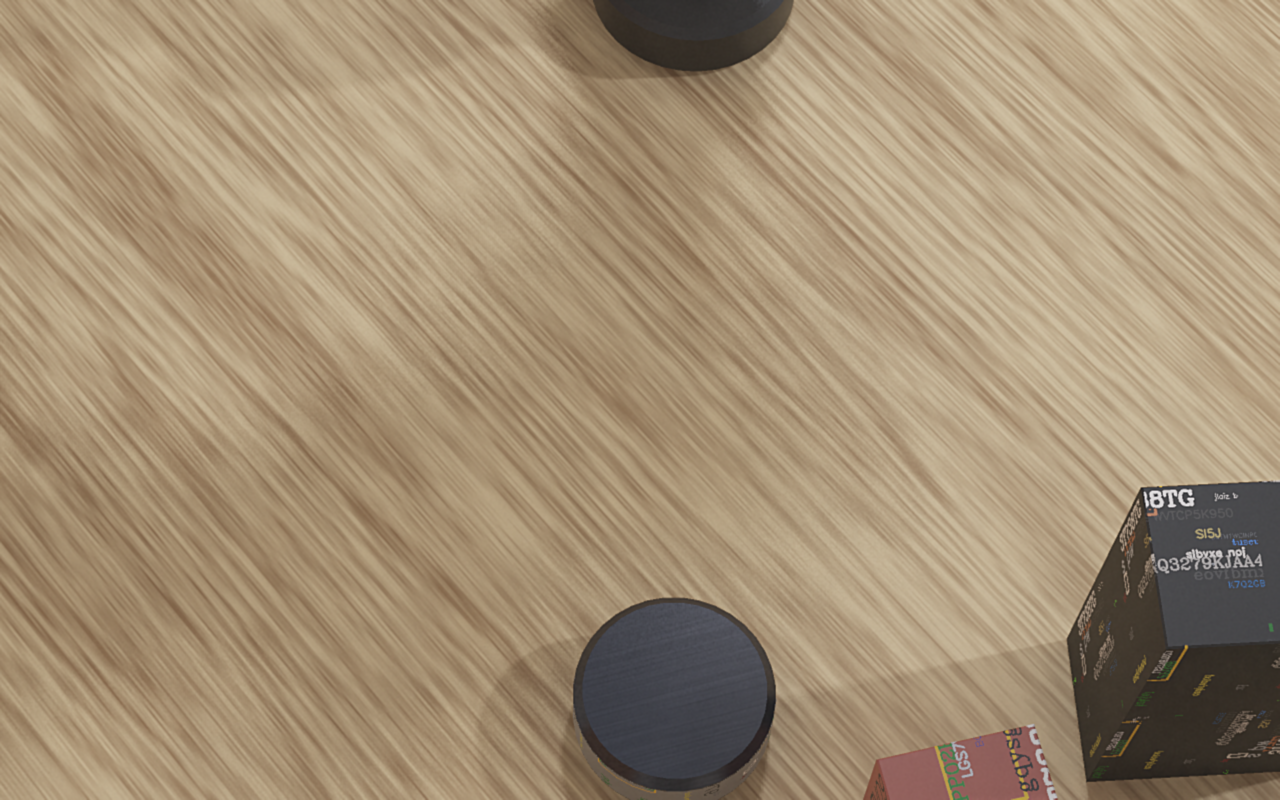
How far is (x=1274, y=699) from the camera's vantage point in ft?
3.283

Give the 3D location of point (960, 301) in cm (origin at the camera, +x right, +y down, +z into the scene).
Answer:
(14.8, -4.6, 118.7)

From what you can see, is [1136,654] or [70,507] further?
[70,507]

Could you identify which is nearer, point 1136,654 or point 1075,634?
point 1136,654

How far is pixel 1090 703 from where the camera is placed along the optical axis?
1073 mm

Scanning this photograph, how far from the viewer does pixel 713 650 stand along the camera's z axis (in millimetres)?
1076

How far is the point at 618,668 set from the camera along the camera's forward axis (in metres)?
1.072

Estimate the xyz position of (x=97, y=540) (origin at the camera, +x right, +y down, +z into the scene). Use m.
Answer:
(-0.239, 0.062, 1.130)

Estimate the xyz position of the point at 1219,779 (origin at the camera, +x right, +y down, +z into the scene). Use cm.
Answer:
(24.6, 16.1, 109.2)

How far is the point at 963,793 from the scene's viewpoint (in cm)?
101.9

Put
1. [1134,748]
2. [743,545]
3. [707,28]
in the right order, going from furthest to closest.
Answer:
1. [707,28]
2. [743,545]
3. [1134,748]

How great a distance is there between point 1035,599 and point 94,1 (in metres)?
0.535

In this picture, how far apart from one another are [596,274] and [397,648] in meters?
0.202

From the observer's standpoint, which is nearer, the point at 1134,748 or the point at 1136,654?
the point at 1136,654

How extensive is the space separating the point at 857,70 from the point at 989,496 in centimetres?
22.9

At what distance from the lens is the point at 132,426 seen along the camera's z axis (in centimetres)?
115.3

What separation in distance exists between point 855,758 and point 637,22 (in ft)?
1.192

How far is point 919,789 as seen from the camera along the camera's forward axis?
3.344ft

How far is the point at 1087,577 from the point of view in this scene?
3.708 ft

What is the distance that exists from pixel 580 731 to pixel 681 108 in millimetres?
325

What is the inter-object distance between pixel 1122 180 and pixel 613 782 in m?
0.384

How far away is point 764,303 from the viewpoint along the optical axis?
1.185 m

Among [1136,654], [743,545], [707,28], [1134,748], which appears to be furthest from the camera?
[707,28]
